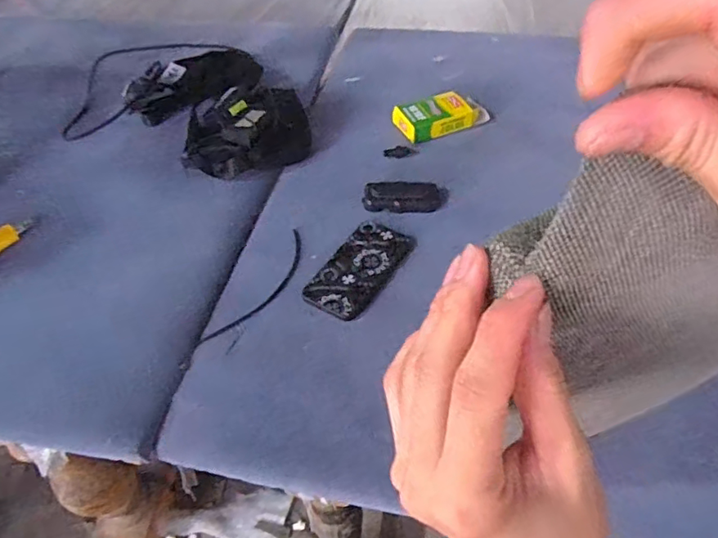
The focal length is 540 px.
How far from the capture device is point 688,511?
21.50 inches

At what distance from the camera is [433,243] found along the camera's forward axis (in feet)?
2.40

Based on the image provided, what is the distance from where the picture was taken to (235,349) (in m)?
0.67

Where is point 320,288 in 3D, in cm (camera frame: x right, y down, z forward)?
(-4.9, 2.4, 69.4)

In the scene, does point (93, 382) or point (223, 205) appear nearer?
point (93, 382)

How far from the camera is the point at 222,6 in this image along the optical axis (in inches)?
64.36

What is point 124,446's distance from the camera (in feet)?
1.86

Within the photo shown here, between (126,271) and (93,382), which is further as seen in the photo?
(126,271)

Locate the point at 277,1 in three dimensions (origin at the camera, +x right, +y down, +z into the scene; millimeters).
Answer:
(-244, -802, 1632)

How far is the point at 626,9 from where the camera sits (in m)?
0.14

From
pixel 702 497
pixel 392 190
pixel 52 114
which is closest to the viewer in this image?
pixel 702 497

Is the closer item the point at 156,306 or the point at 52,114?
the point at 156,306

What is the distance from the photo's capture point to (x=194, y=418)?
612mm

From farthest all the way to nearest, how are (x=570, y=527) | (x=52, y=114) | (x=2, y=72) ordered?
1. (x=2, y=72)
2. (x=52, y=114)
3. (x=570, y=527)

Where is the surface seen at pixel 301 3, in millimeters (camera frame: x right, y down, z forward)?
(-167, -770, 1581)

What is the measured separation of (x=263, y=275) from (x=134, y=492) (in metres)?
0.64

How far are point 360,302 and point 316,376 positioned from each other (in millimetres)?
106

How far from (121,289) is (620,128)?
691 millimetres

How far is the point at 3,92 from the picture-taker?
40.54 inches

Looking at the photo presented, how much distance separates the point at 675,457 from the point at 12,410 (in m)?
0.70

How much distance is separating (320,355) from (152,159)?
46.0 centimetres

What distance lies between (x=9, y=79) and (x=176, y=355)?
30.49 inches

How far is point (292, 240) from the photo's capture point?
767mm
